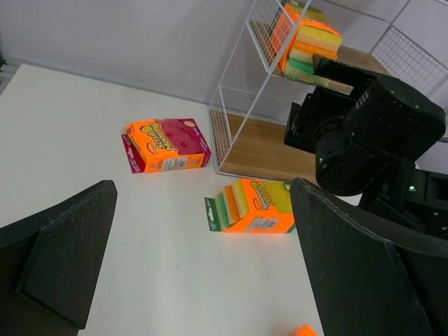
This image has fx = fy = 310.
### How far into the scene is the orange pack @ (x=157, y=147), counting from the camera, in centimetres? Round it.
I'd estimate 56 cm.

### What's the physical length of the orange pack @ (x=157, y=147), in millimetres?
Roughly 157 mm.

